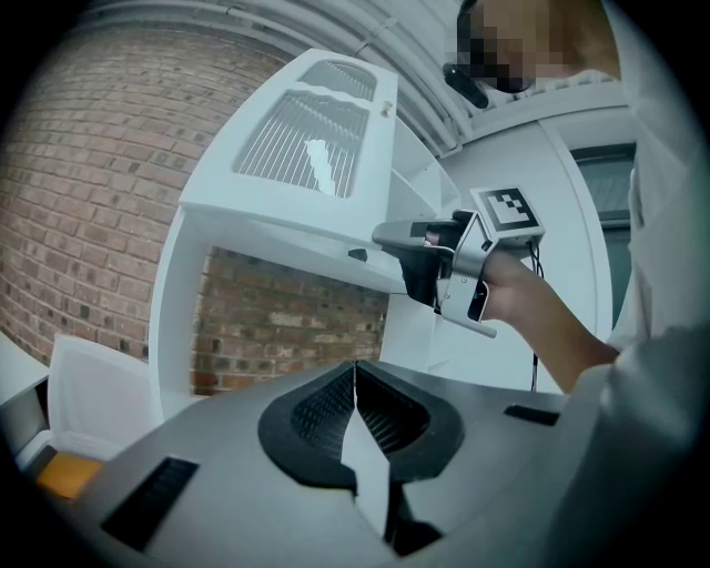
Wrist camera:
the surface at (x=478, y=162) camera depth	103.1 cm
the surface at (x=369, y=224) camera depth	22.5 cm
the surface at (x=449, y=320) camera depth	14.6 cm
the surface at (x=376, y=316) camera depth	82.3 cm
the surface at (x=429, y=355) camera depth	54.2 cm
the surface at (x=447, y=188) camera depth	79.3 cm
